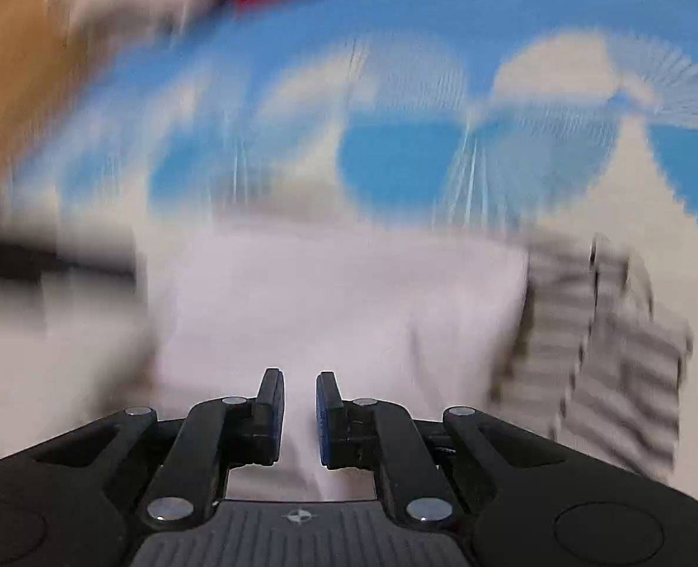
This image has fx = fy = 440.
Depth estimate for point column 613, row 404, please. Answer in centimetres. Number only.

20.0

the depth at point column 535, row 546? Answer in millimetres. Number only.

48

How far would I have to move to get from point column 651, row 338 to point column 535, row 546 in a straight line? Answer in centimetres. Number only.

21.1

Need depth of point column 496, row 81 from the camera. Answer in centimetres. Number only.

40.6

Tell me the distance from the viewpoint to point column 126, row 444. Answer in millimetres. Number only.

71

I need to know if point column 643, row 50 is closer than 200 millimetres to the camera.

no

